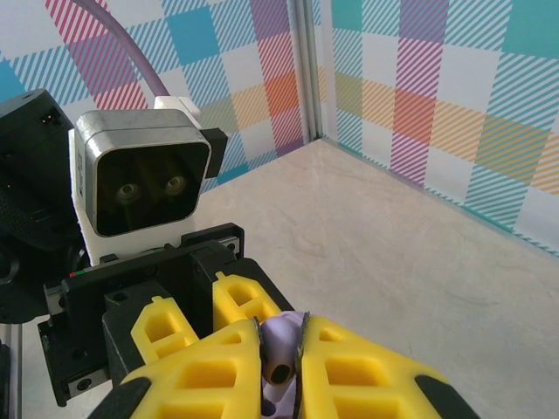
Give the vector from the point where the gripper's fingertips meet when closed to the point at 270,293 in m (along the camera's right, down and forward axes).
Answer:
(-0.004, 0.001, 0.055)

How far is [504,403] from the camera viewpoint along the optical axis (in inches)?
14.28

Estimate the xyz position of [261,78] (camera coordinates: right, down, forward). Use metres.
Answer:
(-0.031, -0.299, 0.773)

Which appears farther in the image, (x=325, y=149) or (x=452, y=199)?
(x=325, y=149)

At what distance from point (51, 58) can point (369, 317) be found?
633mm

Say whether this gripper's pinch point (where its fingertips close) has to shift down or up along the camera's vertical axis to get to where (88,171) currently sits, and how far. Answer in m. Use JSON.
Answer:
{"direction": "up", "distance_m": 0.047}

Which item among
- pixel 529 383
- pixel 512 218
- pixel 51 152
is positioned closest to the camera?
pixel 51 152

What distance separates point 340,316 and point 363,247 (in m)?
0.136

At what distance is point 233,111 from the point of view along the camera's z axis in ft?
2.544

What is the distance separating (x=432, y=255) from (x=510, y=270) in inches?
4.07

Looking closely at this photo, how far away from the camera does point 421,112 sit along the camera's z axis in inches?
23.87

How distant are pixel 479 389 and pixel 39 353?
58.7 cm

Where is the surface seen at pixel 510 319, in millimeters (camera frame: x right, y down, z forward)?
(298, 139, 431)

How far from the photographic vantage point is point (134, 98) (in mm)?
647

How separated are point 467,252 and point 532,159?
6.26 inches

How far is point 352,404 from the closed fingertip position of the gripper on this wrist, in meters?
0.039

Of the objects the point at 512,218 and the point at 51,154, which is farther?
the point at 512,218

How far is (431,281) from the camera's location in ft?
1.620

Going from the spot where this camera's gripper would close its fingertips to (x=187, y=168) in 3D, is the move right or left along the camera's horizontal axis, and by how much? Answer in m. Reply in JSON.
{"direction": "left", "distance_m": 0.034}

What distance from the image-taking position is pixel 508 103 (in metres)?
0.475

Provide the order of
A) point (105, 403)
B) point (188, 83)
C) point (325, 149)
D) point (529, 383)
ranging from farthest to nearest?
point (325, 149)
point (188, 83)
point (529, 383)
point (105, 403)

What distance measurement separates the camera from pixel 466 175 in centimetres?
58.3

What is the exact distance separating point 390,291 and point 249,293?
1.296 feet

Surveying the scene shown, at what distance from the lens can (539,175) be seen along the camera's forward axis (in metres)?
0.482

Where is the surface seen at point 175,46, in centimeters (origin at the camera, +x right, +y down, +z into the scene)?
(-18.9, -30.9, 64.3)

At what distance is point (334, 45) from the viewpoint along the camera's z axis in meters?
0.722

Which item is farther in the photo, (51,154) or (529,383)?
(529,383)
